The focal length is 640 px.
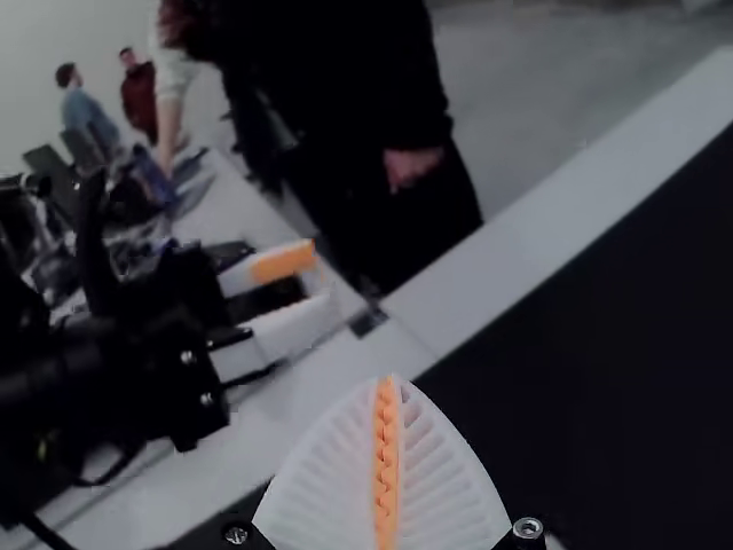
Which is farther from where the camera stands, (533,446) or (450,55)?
(450,55)

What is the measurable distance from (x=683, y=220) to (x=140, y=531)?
711 millimetres

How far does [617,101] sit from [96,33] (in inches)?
101.10

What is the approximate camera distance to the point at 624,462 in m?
0.418

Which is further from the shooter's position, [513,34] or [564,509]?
[513,34]

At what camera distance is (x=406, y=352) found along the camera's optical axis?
0.692 m

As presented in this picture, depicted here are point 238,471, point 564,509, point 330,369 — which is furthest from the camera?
point 330,369

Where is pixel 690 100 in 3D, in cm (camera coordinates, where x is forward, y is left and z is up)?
(80.8, -47.8, 28.3)

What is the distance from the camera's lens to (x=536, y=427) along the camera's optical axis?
0.496 meters

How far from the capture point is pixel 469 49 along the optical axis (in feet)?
13.987

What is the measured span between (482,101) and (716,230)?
3118 millimetres

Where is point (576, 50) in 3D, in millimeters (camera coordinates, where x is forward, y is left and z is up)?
(3484, -1247, 1458)

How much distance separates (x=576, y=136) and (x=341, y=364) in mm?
2241

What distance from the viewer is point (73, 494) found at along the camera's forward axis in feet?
2.653

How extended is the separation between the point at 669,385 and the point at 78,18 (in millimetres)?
3022

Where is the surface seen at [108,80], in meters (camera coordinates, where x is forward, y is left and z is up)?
(2.734, 1.327, 1.025)

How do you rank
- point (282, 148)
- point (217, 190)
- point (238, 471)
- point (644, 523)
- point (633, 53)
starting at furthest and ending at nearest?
point (633, 53) → point (217, 190) → point (282, 148) → point (238, 471) → point (644, 523)

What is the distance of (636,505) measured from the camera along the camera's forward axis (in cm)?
38.3

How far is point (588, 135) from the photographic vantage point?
2587mm

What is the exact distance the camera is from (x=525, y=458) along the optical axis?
0.476 m

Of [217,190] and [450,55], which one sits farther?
[450,55]

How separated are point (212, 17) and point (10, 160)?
225.0 cm

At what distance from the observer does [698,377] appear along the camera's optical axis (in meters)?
0.436
